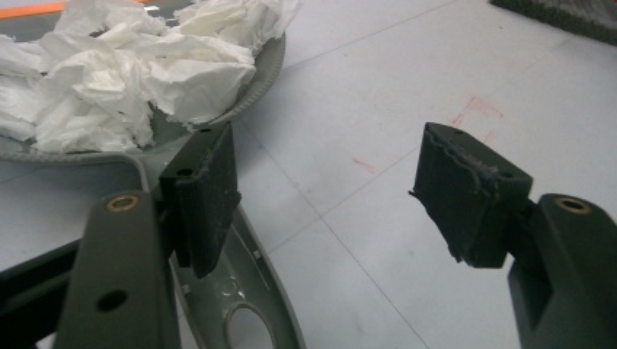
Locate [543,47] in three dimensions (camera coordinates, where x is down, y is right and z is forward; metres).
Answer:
(-0.112, 0.205, 0.274)

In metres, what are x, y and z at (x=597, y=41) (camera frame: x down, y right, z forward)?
(-0.125, 0.271, 0.295)

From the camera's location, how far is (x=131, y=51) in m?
0.145

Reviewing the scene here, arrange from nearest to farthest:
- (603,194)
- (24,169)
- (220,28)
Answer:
1. (24,169)
2. (220,28)
3. (603,194)

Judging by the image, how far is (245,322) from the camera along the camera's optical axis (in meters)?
0.122

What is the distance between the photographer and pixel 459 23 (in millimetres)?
268

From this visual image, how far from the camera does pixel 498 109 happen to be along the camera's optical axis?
0.716ft

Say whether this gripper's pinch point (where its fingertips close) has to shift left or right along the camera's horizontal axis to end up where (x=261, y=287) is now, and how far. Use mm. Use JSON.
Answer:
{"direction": "left", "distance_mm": 24}

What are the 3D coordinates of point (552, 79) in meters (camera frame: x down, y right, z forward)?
(-0.076, 0.194, 0.250)

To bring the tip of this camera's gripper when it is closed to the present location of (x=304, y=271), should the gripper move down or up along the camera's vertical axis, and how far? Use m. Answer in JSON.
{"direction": "down", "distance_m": 0.047}

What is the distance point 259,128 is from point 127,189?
2.80 inches

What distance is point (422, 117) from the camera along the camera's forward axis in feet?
0.660

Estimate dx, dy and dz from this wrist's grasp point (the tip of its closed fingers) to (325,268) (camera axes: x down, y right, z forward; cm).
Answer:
(4.6, 0.3, 3.2)

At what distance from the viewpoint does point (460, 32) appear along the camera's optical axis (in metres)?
0.261

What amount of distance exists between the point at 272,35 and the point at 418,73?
0.111 m

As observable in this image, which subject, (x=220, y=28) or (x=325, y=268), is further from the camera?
(x=220, y=28)

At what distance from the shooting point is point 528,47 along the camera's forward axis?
26.9 centimetres

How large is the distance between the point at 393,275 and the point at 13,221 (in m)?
0.162

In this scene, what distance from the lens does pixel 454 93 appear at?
219 millimetres

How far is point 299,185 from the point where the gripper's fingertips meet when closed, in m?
0.054

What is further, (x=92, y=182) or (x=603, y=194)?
(x=603, y=194)

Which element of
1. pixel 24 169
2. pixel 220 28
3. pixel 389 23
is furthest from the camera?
pixel 389 23

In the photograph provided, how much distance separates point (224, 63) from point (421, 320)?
0.483 feet

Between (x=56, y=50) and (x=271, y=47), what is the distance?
99 millimetres

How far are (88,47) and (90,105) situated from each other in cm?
2.6

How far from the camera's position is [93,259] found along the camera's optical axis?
5.3 cm
